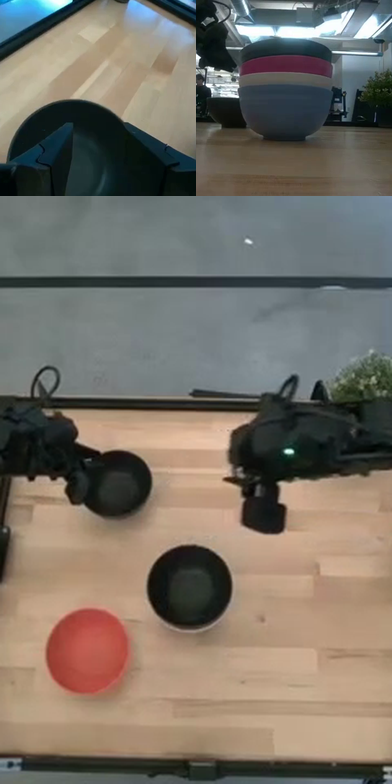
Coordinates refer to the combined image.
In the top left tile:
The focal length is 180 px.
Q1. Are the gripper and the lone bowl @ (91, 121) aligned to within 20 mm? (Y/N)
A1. N

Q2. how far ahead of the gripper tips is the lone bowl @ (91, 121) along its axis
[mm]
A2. The lone bowl @ (91, 121): 128 mm.

